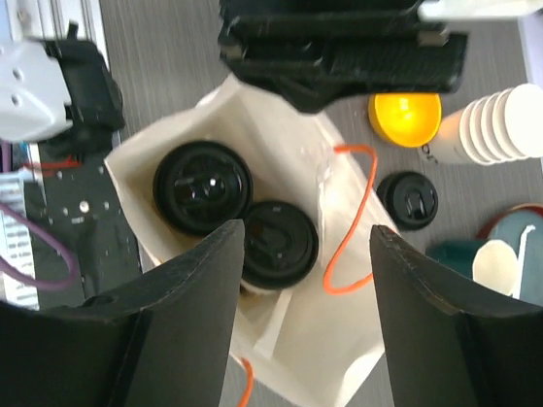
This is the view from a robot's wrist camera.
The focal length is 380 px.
Operator: For alignment with the black lid seen at (282, 240), would you move the gripper left or right?
A. right
B. left
Robot: B
Operator: How far forward of the tool tip is the black lid seen at (282, 240), along the tool axis?
A. 84.3 cm
B. 10.8 cm
C. 21.4 cm
D. 42.5 cm
Robot: B
Operator: how far forward along the approach axis is the paper bag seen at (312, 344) relative to the finger tips
Answer in centimeters.
Robot: 1.8 cm
Operator: The gripper needs to line up with the paper bag; what side-to-side move does that take in centimeters?
Robot: right: 0.3 cm
